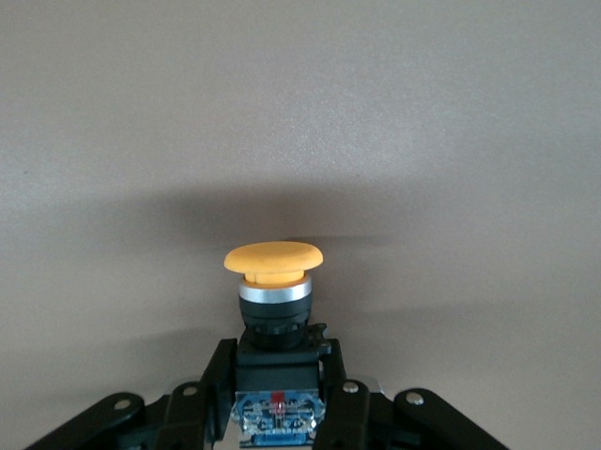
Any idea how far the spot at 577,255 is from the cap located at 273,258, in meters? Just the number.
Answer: 0.139
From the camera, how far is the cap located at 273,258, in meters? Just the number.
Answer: 0.141
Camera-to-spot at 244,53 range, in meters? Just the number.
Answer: 0.156
